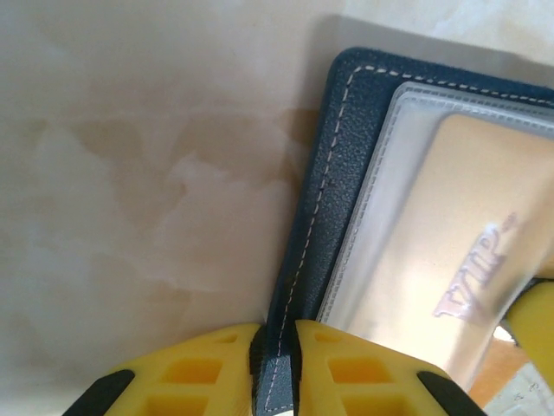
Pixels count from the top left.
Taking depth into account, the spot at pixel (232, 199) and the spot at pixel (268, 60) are 1.1 inches apart.
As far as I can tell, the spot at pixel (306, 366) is 2.6 inches from the camera.
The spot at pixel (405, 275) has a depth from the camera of 4.0 inches.
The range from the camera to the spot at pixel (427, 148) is 3.2 inches.
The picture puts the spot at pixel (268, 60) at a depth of 2.4 inches.
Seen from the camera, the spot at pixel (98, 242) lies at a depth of 2.6 inches.
